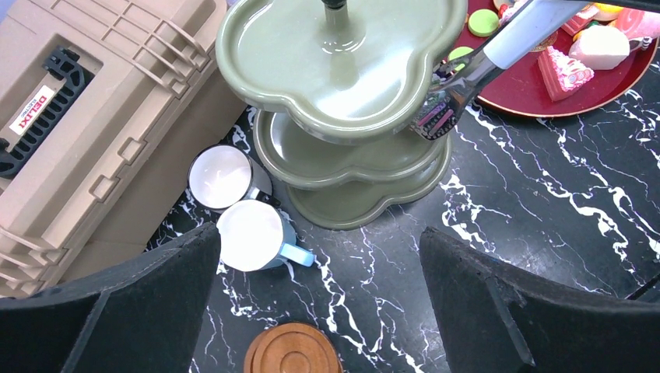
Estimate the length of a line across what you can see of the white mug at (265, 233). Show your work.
True span ≈ 7.4 cm
Edges: (263, 203), (268, 267)
Span in the image = √((268 - 263)² + (267 - 203)²) = 64 px
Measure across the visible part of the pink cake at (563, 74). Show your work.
True span ≈ 7.2 cm
Edges: (544, 51), (576, 90)
Span in the image = √((576 - 544)² + (90 - 51)²) = 50 px
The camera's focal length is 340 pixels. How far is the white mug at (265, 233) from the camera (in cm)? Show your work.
Distance from the camera = focal length · true span / span in the image = 340 · 7.4 / 64 = 39.3 cm
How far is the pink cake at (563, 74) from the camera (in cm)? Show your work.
Distance from the camera = focal length · true span / span in the image = 340 · 7.2 / 50 = 49.0 cm
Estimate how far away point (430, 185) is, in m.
0.471
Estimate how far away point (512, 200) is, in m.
0.461
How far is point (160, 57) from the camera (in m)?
0.340
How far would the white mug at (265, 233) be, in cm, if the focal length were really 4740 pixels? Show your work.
Distance from the camera = focal length · true span / span in the image = 4740 · 7.4 / 64 = 548.1 cm
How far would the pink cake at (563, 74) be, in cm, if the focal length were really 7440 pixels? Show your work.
Distance from the camera = focal length · true span / span in the image = 7440 · 7.2 / 50 = 1071.4 cm
